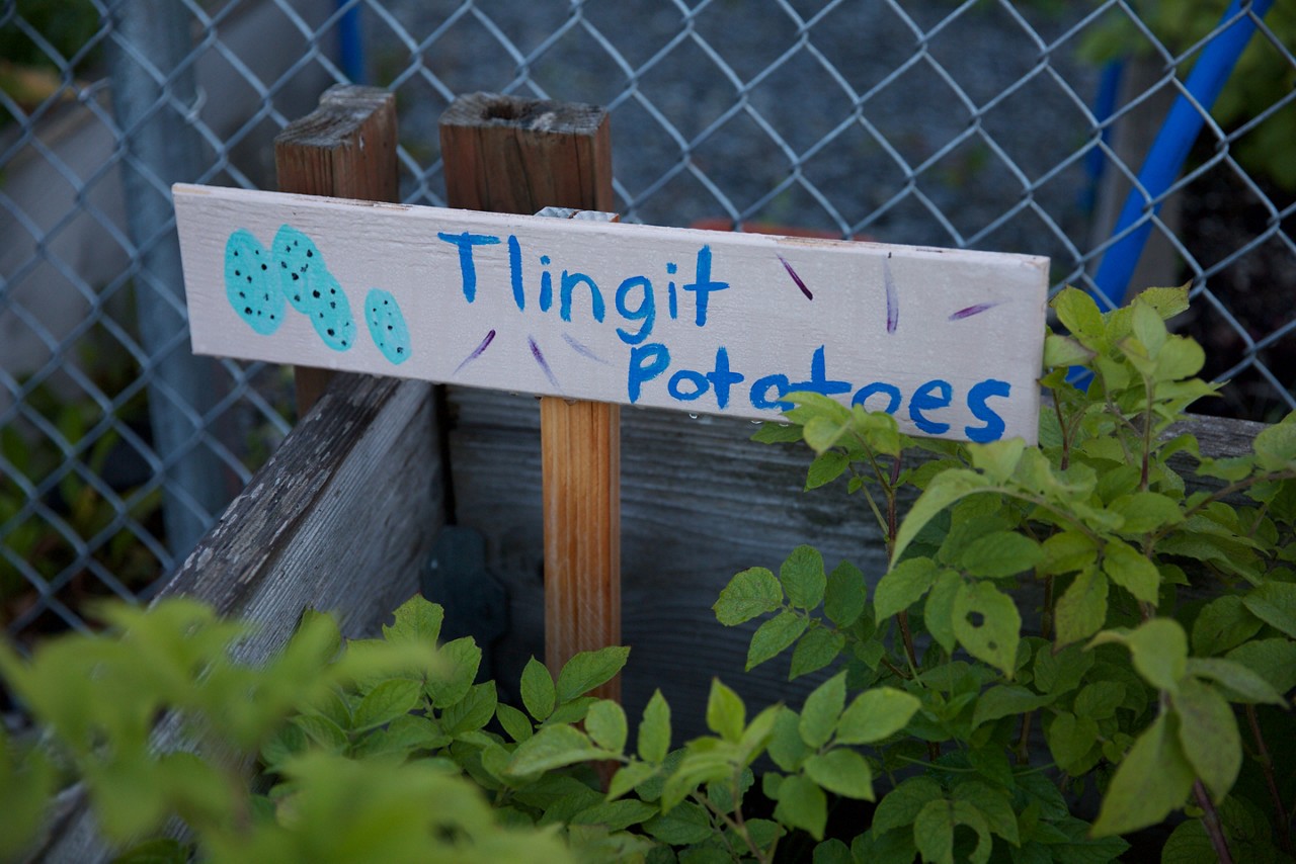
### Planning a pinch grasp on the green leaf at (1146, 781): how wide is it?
~0.033m

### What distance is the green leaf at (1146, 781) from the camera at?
~0.807m

